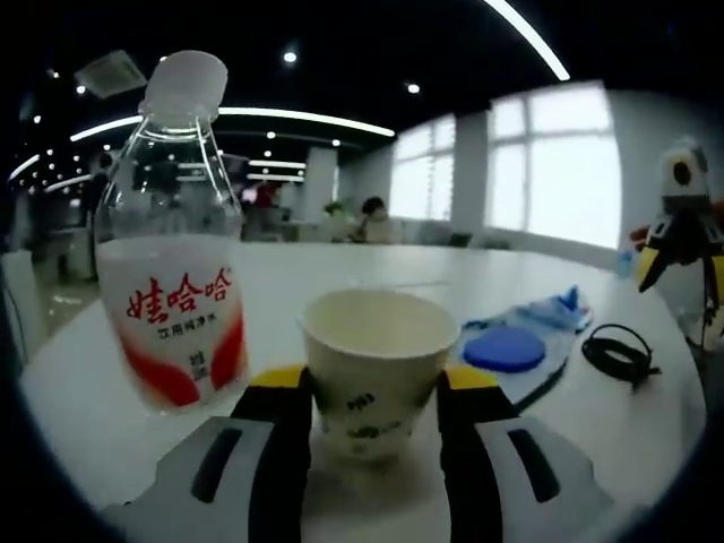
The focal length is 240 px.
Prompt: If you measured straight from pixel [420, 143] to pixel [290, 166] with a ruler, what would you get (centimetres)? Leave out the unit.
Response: 311.7

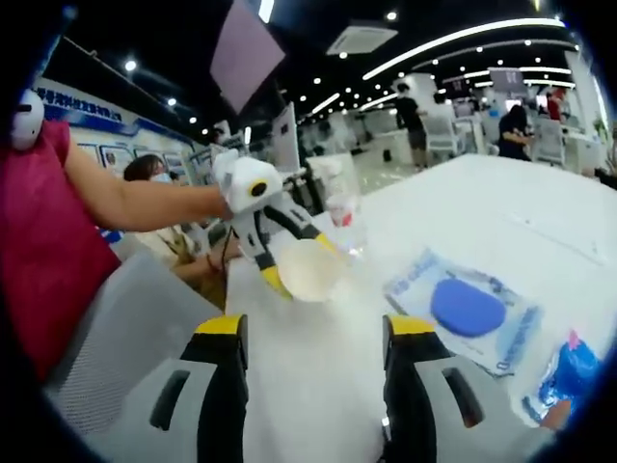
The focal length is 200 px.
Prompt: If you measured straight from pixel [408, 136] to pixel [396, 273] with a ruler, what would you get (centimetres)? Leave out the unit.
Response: 358.5

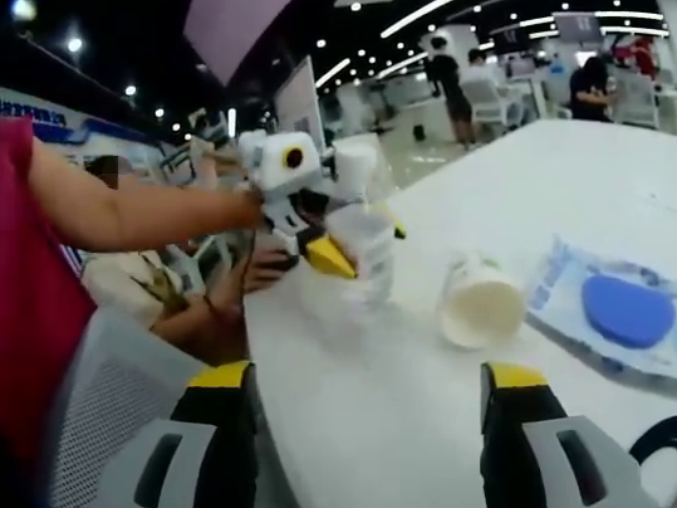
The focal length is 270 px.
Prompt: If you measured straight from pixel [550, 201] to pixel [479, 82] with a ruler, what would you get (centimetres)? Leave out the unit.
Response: 270.1

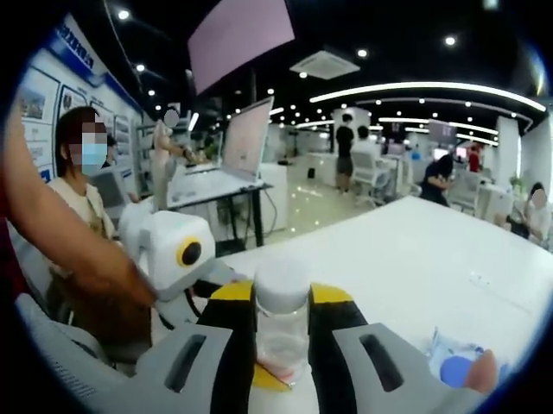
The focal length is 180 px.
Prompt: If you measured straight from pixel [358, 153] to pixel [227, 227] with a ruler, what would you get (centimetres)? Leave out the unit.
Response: 223.6

